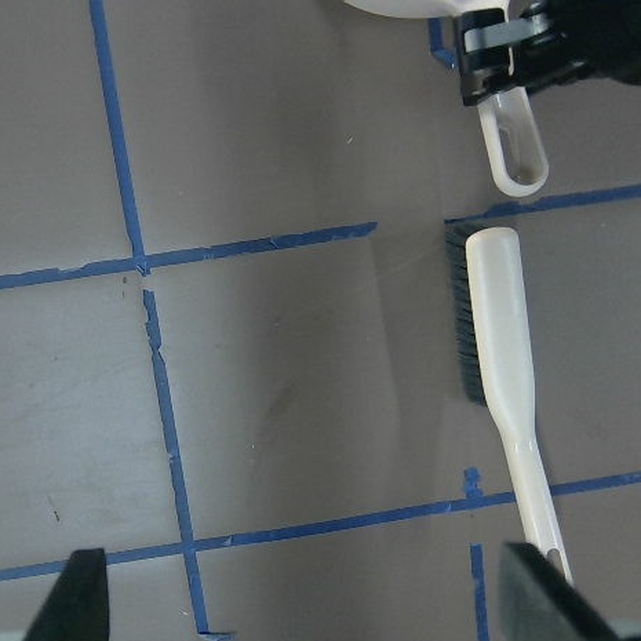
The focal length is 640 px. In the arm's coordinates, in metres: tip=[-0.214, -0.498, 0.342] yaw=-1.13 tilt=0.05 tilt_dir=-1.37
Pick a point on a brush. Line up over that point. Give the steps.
Brush: pixel (483, 254)
Spot straight below the gripper: (247, 351)
Error right in the image ≈ 0.167 m
Error up in the image ≈ 0.074 m
Image right, in the arm's axes = (cos(yaw), sin(yaw)) = (cos(-1.13), sin(-1.13)) = (0.427, -0.904)
Image up, in the arm's axes = (-sin(yaw), cos(yaw)) = (0.904, 0.427)
Move = error right * image right + error up * image up = 0.167 * (0.427, -0.904) + 0.074 * (0.904, 0.427) = (0.138, -0.119) m
New position = tip + move = (-0.214, -0.498) + (0.138, -0.119) = (-0.076, -0.617) m
Distance to move = sqrt(0.138^2 + (-0.119)^2) = 0.182 m
Lined up before the move (within 0.02 m)? 0.182 >= 0.02, so no
